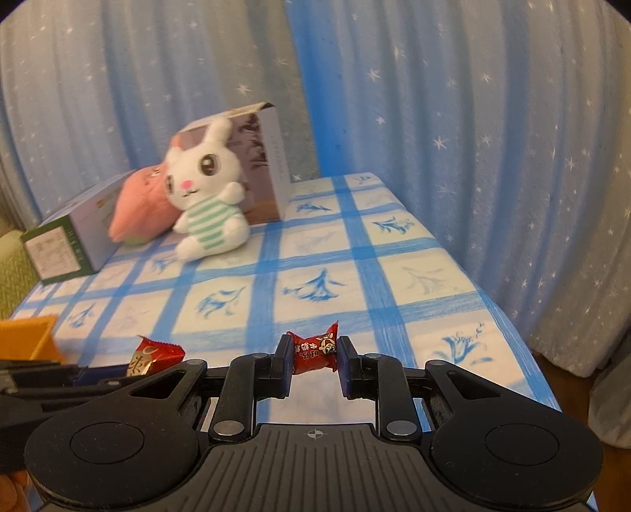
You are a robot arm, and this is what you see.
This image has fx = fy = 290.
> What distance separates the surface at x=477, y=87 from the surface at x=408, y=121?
Just about 17 centimeters.
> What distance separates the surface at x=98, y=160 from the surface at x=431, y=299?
Just about 96 centimeters.
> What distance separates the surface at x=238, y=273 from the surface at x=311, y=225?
Just about 14 centimeters.
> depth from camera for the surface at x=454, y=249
66 centimeters from the camera.
